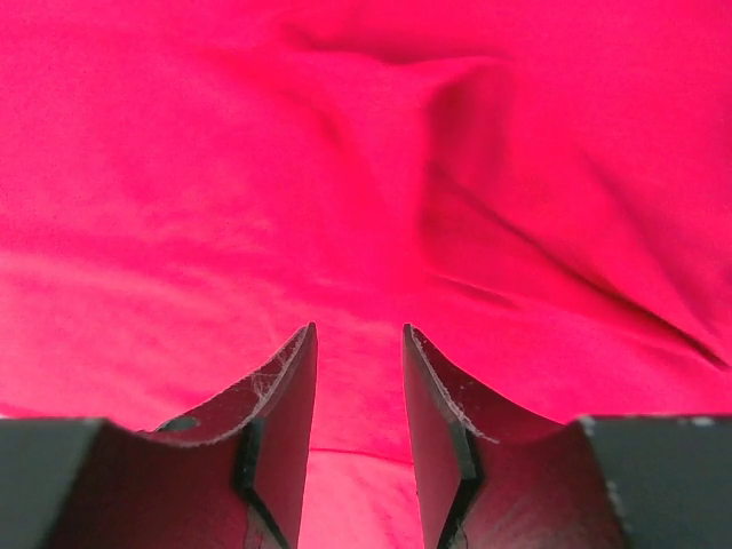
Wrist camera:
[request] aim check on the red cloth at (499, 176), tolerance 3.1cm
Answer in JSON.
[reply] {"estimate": false}
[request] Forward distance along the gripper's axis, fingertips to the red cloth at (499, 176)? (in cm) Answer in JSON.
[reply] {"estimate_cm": 5.4}
